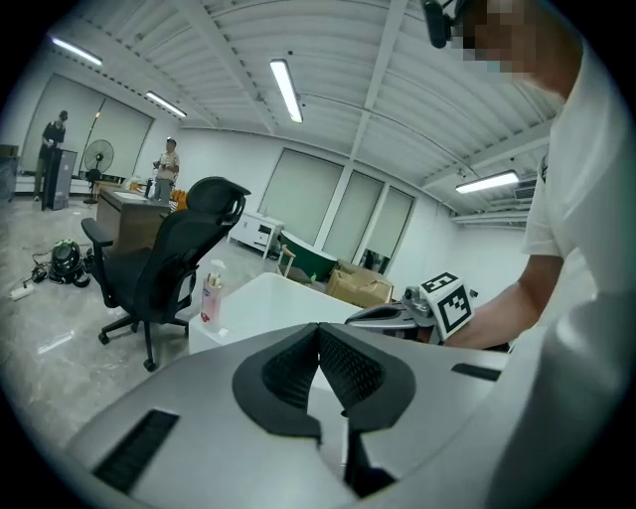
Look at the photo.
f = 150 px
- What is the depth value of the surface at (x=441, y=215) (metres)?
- 3.0 metres
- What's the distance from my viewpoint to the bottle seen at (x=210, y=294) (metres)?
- 0.4 metres
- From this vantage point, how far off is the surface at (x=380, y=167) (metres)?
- 2.9 metres
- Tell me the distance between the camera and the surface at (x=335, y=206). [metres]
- 3.3 metres
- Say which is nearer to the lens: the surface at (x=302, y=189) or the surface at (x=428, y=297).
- The surface at (x=428, y=297)
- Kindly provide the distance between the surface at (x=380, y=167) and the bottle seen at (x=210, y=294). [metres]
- 3.6 metres
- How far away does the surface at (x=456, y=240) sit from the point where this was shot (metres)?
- 3.0 metres
